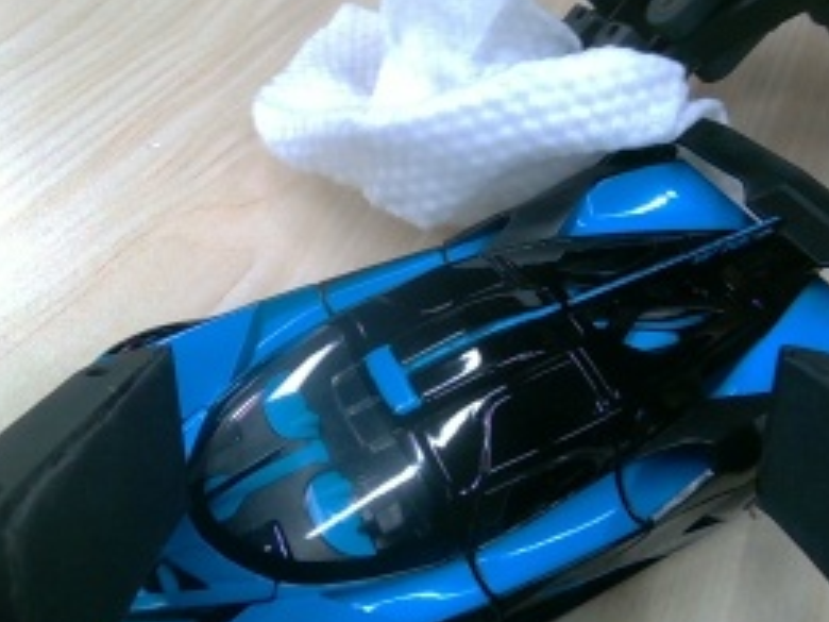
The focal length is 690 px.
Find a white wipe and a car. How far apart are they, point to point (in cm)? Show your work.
White wipe: at (441, 103), depth ≈ 12.8 cm
Car: at (473, 413), depth ≈ 9.5 cm
Offset across the image ≈ 5.4 cm
Depth offset = 12.8 - 9.5 = 3.3 cm
Straight-line distance = sqrt(offset across the image^2 + depth offset^2) = sqrt(5.4^2 + 3.3^2) = 6.3 cm
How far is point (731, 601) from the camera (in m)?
0.113
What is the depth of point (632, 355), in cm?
10.3
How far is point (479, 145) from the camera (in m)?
0.128
